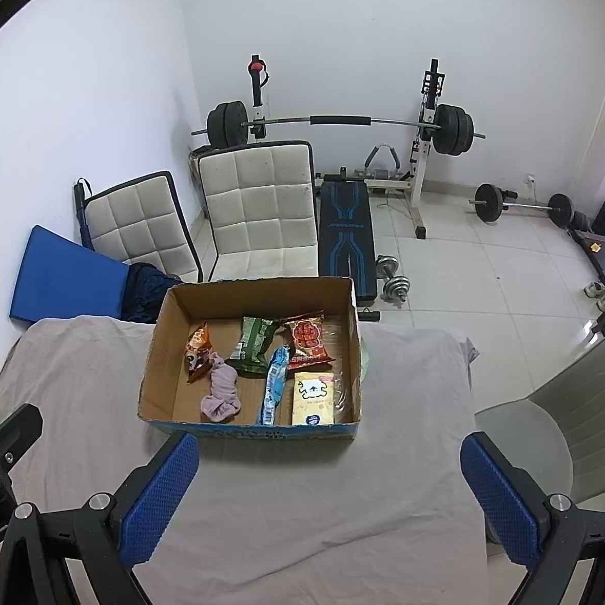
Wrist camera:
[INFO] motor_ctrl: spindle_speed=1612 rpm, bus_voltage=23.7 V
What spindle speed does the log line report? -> 1612 rpm
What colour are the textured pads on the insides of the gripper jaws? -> Blue
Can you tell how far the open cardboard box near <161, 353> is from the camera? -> The z-distance from the camera to the open cardboard box near <161, 353> is 48.7 cm.
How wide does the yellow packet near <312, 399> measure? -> A gripper closing on the yellow packet near <312, 399> needs an opening of about 6.3 cm.
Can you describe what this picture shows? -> Two robot gripper arms reach in over a table holding an open box of packets and a bundled cloth, with folding-style padded seats, a bench and barbells behind it.
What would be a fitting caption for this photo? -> A box of snacks sits on a cloth-covered table in a room with weightlifting gear.
